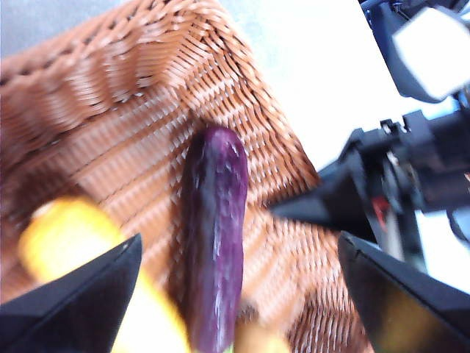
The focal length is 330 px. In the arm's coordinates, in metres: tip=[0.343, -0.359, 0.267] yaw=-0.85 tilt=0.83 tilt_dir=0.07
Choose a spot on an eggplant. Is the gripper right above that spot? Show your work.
Eggplant: at (217, 236)
Where the gripper would land: (144, 256)
Offset right in the image ≈ 0.035 m
Offset up in the image ≈ 0.012 m
Image right, in the arm's axes = (cos(yaw), sin(yaw)) = (cos(-0.85), sin(-0.85)) = (0.660, -0.751)
Image up, in the arm's axes = (-sin(yaw), cos(yaw)) = (0.751, 0.660)
Move = offset right * image right + offset up * image up = 0.035 * (0.660, -0.751) + 0.012 * (0.751, 0.660) = (0.032, -0.018) m
Target = tip + move = (0.343, -0.359) + (0.032, -0.018) = (0.375, -0.377) m
Distance to move = sqrt(0.032^2 + (-0.018)^2) = 0.037 m
Lined up (within 0.02 m)? 0.037 >= 0.02, so no
